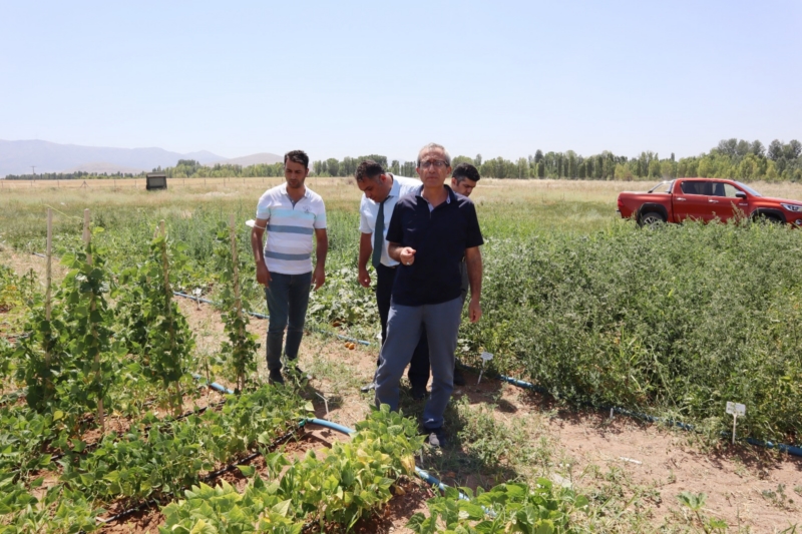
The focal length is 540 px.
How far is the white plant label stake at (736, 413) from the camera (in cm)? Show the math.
Opposite edges: (736, 402), (732, 443)
True size ≈ 23.7 cm
Apparent size = √((736 - 732)² + (443 - 402)²) = 41 px
Distance = focal length · true size / apparent size = 540 · 23.7 / 41 = 312.1 cm
